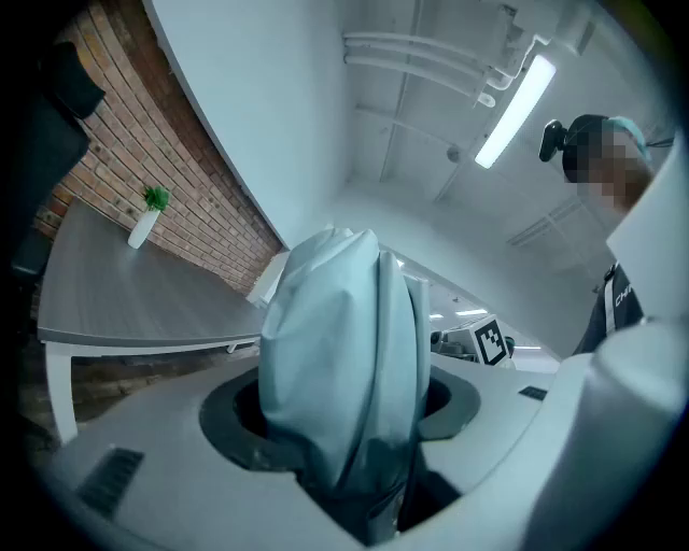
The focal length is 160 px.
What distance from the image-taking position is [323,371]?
0.065 m

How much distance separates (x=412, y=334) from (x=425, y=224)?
2.510 m

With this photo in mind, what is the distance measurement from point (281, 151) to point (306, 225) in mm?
1064

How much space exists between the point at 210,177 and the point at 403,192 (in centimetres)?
247.7

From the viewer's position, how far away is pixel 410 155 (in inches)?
72.63

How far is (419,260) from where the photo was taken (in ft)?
6.635

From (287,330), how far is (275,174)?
4.735 ft

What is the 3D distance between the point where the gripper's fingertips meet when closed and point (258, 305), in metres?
1.861

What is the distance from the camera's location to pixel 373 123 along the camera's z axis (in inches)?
62.73

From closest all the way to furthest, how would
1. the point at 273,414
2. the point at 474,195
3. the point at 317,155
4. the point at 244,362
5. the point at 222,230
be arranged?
the point at 273,414, the point at 244,362, the point at 222,230, the point at 317,155, the point at 474,195

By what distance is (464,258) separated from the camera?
202.3 centimetres

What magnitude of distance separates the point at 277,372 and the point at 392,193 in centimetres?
273.6

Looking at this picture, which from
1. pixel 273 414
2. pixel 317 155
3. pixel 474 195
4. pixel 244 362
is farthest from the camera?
pixel 474 195

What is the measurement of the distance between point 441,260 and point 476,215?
1112mm

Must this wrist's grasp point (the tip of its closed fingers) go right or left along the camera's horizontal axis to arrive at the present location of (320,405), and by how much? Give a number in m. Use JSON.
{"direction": "left", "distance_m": 0.019}

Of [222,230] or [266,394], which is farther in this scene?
[222,230]

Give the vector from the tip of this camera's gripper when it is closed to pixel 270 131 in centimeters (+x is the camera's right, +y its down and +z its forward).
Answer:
(-50.7, -101.4, 73.4)

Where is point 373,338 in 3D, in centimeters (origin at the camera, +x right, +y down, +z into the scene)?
(1.4, 3.1, 7.3)

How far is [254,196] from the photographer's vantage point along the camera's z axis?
1.070 metres

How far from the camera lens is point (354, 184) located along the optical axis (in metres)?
2.406

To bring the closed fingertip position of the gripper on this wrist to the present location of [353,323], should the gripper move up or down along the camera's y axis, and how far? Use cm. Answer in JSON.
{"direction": "up", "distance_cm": 3.1}

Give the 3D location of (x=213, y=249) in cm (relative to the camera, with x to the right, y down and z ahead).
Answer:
(-104.1, -18.7, 108.8)

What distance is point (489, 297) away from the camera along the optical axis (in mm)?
1870

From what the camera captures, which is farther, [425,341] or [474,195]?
[474,195]

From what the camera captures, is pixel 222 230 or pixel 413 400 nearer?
pixel 413 400

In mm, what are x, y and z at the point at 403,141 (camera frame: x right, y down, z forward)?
(770, -1713, 1711)

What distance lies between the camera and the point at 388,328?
0.241 ft
